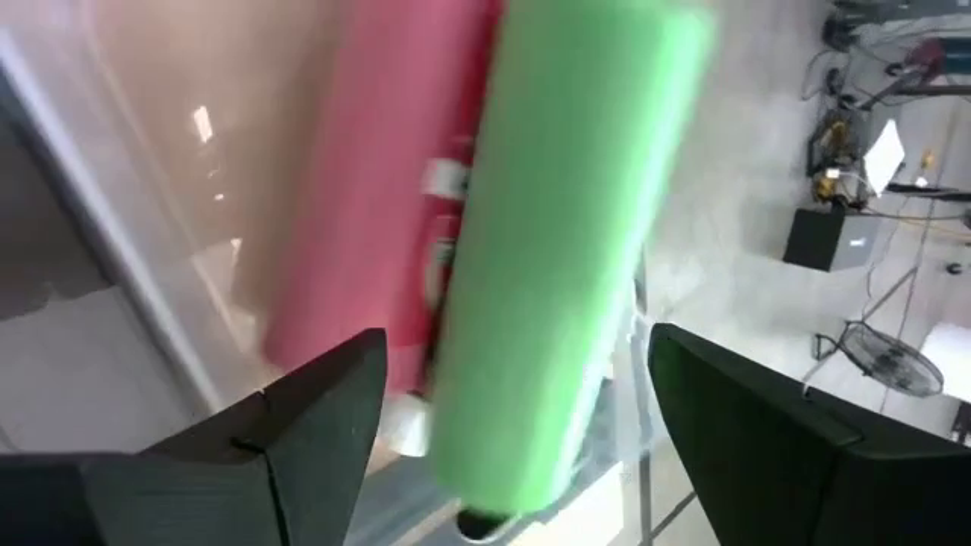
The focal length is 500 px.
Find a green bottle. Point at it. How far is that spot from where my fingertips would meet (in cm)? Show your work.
Where the fingertips would meet: at (532, 352), depth ≈ 10.9 cm
Green bottle: at (569, 241), depth ≈ 12.4 cm
Forward = object depth - fingertip depth = 12.4 - 10.9 = 1.5 cm
Right of the fingertips ≈ 1.1 cm
Down from the fingertips ≈ -2.5 cm
Distance = sqrt(forward^2 + right^2 + down^2) = sqrt(1.5^2 + 1.1^2 + (-2.5)^2) = 3.1 cm
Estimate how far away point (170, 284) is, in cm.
14.7
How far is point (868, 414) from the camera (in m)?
0.067
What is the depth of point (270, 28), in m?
0.145
